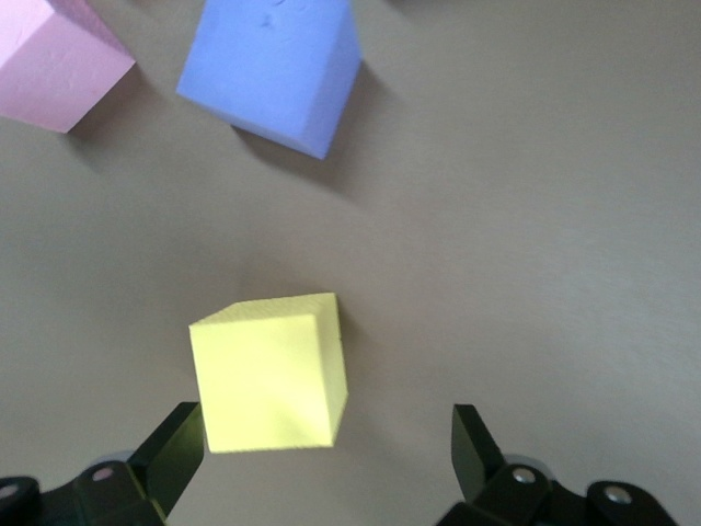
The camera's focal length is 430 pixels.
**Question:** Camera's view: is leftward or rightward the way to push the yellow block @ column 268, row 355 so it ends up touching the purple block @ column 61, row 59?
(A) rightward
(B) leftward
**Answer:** B

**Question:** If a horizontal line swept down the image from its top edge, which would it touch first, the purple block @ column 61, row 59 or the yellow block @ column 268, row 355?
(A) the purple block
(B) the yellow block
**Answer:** A

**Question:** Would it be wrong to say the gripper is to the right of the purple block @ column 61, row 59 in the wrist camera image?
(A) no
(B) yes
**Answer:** A

